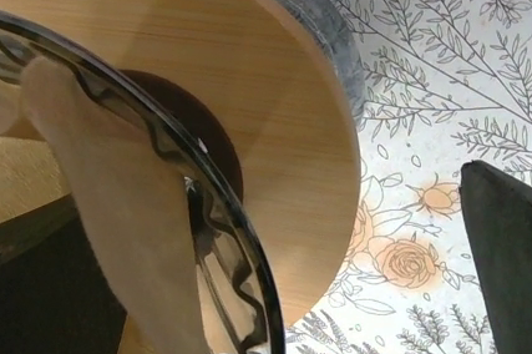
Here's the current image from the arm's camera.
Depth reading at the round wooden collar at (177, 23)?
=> Roughly 130 mm
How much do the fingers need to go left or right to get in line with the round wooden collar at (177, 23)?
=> Left: 31 mm
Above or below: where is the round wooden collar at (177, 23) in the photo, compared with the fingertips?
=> Above
